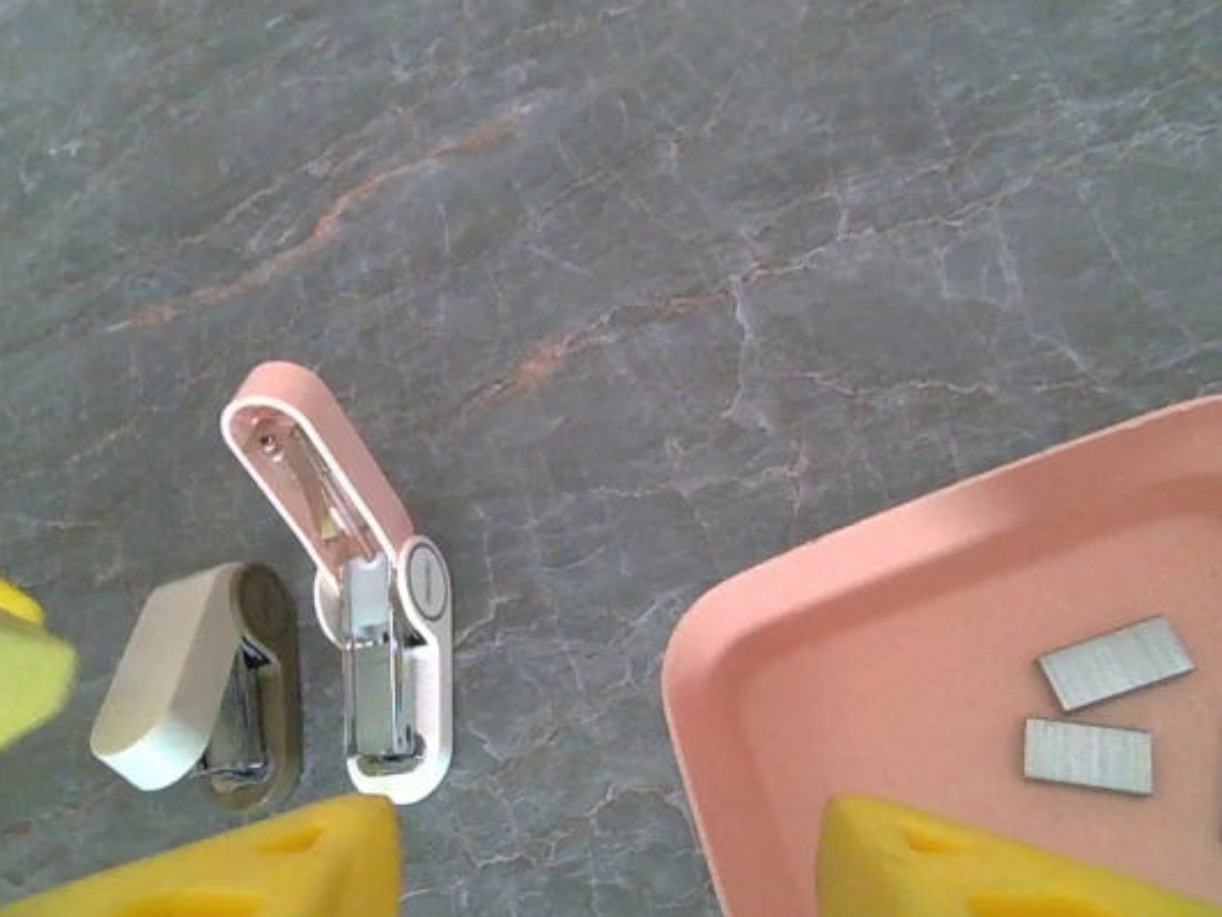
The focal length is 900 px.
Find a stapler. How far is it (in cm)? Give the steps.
Pixel: (384, 600)
Edge pixels: (284, 363), (438, 779)
Span in pixels = √((438 - 284)² + (779 - 363)²) = 444 px
Actual span ≈ 10.8 cm
Distance = focal length × actual span / span in pixels = 900 × 10.8 / 444 = 21.9 cm
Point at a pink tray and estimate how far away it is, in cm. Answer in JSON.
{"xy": [864, 663], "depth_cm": 20.4}
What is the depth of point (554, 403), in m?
0.261
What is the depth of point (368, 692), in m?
0.225
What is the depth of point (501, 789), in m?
0.223
